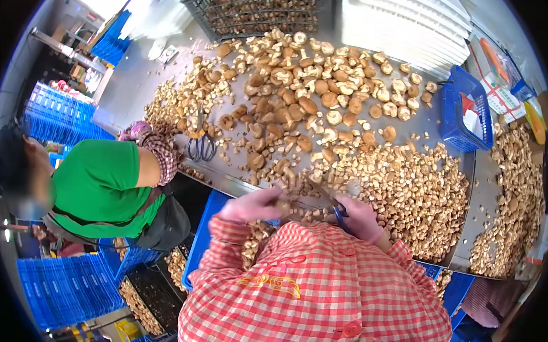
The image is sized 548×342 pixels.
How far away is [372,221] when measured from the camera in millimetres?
344

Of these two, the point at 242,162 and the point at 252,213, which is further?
the point at 242,162

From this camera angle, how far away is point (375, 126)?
1.620 ft

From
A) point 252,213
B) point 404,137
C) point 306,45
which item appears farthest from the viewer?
point 306,45

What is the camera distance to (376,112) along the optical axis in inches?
18.44

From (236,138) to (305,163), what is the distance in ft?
0.768

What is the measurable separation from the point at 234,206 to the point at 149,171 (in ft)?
0.793

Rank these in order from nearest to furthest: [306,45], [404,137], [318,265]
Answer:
1. [318,265]
2. [404,137]
3. [306,45]

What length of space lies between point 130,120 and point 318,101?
90.7 cm

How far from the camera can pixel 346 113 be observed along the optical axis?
51.3 cm

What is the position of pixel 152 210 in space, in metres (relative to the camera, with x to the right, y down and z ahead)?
(-0.375, 0.121, 0.478)

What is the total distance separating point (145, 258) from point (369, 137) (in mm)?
1596

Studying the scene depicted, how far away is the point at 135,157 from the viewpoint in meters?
0.338

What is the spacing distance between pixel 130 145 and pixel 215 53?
55.2cm

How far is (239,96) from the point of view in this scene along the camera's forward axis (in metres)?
0.610

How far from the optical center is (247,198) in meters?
0.377

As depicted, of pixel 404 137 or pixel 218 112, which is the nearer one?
pixel 404 137

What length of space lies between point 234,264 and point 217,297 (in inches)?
7.73

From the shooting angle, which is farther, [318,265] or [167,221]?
[167,221]

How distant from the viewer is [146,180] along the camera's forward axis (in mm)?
387

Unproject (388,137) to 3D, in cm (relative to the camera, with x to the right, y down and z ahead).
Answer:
(33.3, -9.8, 46.1)

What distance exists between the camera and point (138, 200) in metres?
0.414

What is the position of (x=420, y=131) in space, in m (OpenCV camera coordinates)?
(0.477, -0.129, 0.453)
